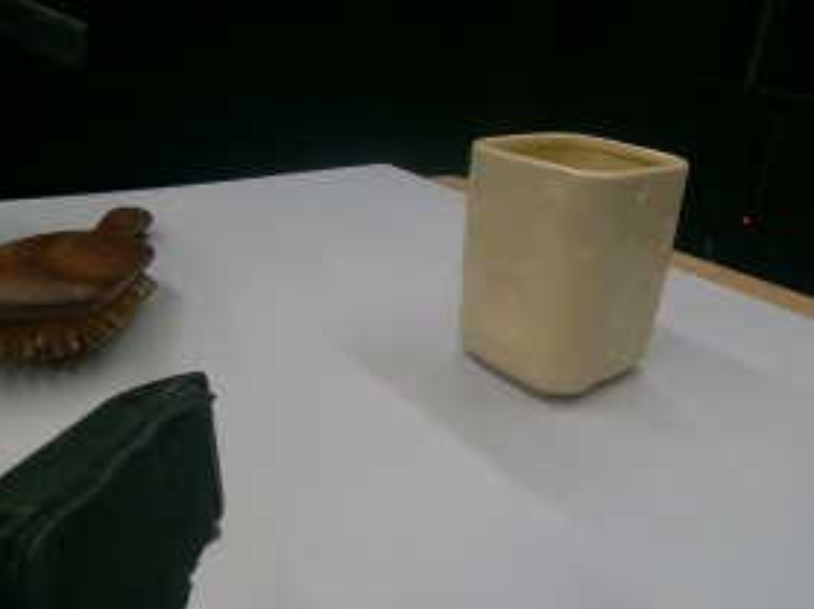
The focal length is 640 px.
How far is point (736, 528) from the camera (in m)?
0.240
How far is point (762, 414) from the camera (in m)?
0.316
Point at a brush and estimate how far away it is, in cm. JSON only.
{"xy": [36, 288], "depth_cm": 27.3}
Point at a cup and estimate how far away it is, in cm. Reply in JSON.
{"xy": [569, 264], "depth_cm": 27.3}
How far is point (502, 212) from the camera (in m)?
0.288
